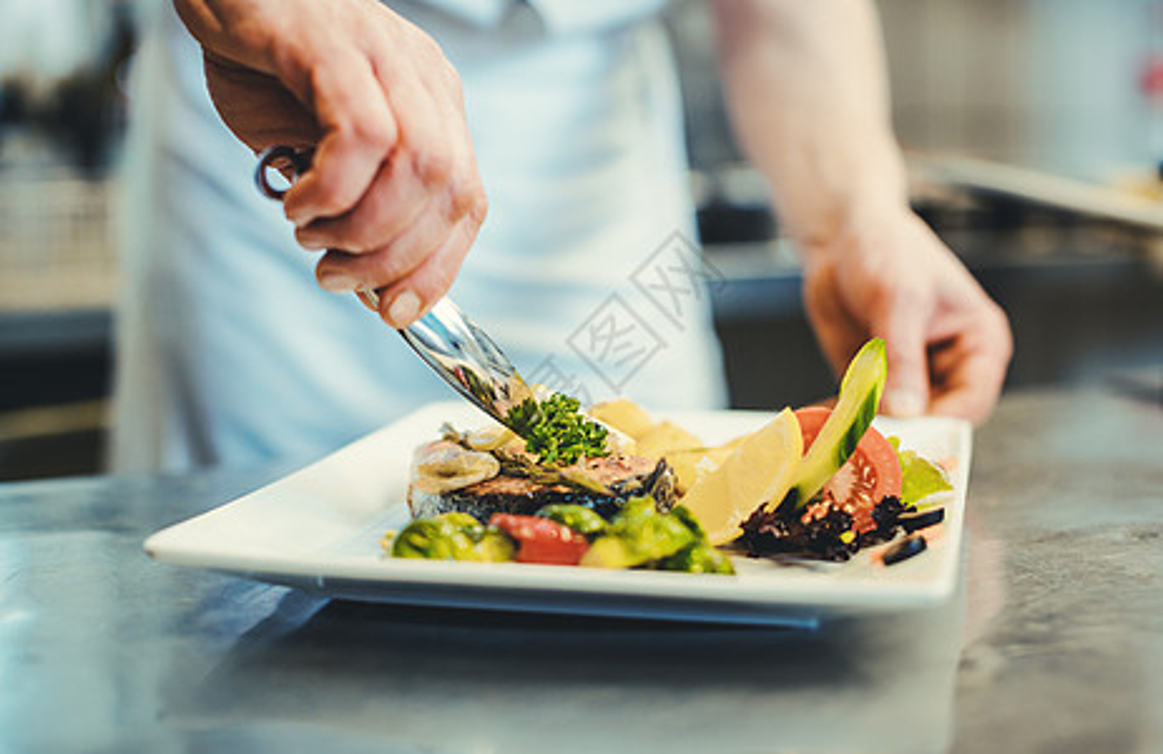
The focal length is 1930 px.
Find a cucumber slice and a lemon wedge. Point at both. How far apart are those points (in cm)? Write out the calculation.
Cucumber slice: at (842, 423), depth ≈ 71.5 cm
Lemon wedge: at (747, 478), depth ≈ 71.8 cm
Difference across the image ≈ 4.1 cm
Depth difference = 71.8 − 71.5 = 0.3 cm
Straight-line distance = √(difference across the image² + depth difference²) = √(4.1² + 0.3²) = 4.1 cm
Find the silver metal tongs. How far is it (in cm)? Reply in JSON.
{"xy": [433, 327], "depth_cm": 73.7}
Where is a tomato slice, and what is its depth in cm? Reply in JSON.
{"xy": [857, 471], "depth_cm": 73.7}
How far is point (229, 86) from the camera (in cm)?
72.9
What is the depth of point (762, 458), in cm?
72.1
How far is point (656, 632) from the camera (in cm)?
62.9
